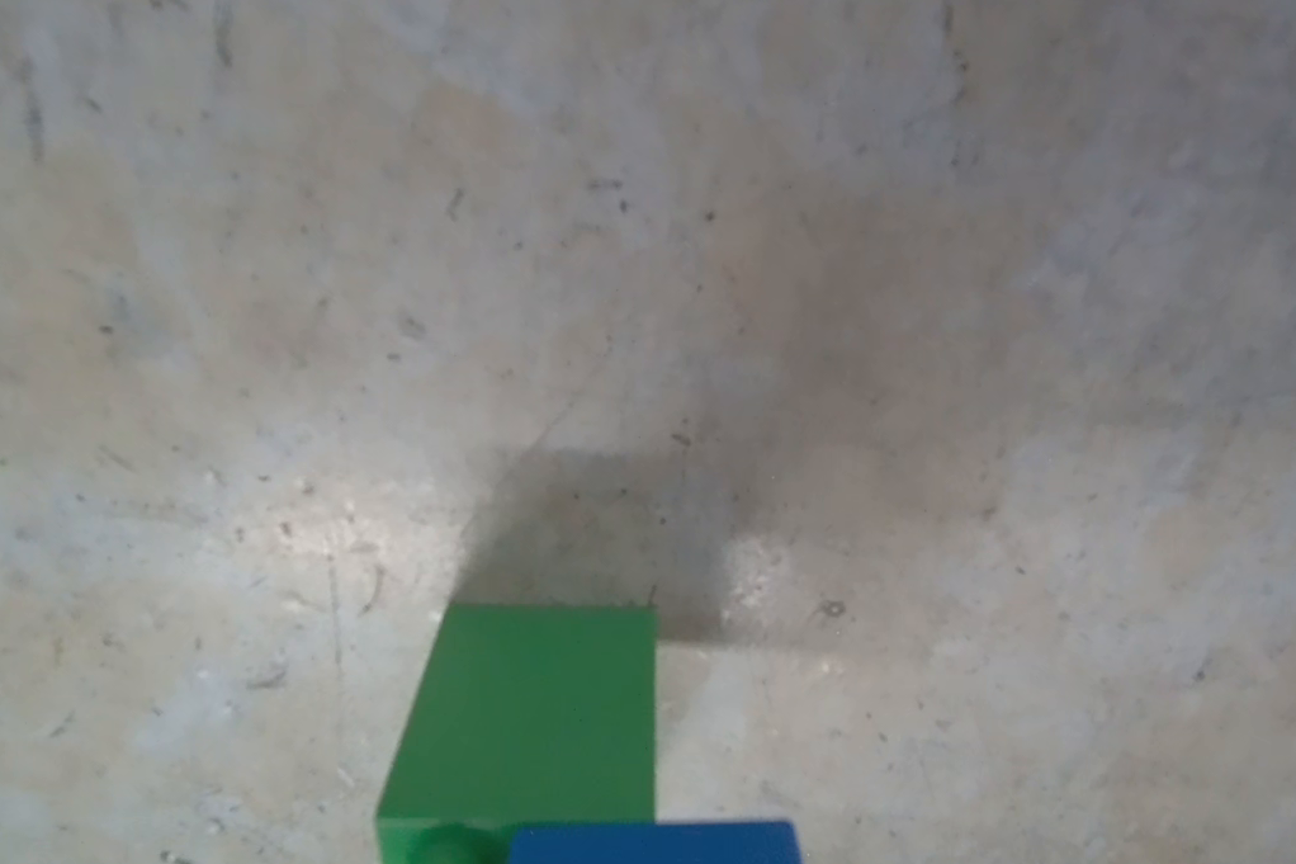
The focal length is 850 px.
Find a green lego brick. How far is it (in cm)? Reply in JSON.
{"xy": [534, 709], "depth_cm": 10.4}
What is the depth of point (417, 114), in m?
0.091
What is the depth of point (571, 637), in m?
0.115
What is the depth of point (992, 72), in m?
0.090
